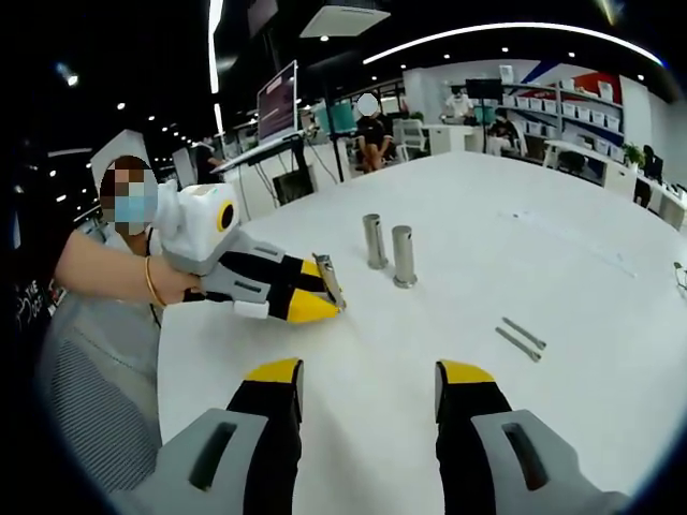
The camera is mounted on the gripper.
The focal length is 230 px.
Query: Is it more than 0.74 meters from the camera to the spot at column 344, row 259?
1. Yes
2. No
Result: 2
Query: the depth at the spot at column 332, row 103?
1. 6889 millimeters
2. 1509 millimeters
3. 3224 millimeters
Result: 2
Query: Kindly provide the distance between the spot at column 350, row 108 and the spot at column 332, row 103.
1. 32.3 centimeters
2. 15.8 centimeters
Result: 2
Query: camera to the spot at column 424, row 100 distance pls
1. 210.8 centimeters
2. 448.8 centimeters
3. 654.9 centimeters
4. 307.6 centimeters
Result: 2
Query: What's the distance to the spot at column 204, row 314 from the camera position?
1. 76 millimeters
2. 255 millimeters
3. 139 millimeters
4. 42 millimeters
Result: 2
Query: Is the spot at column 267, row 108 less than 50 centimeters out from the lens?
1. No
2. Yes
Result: 1
